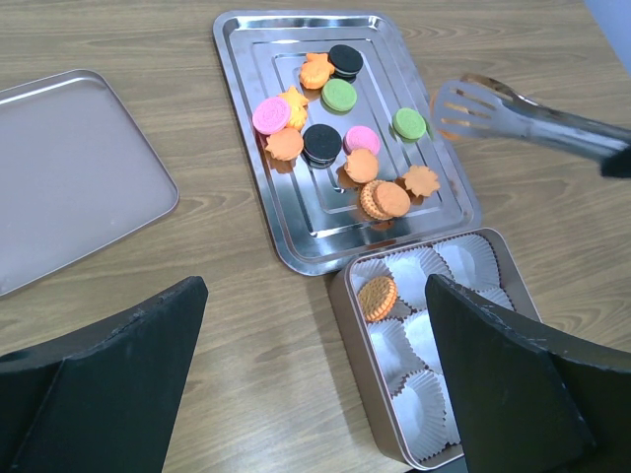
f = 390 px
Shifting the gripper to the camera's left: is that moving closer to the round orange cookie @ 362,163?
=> no
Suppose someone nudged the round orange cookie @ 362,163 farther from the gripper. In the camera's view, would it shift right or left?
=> right
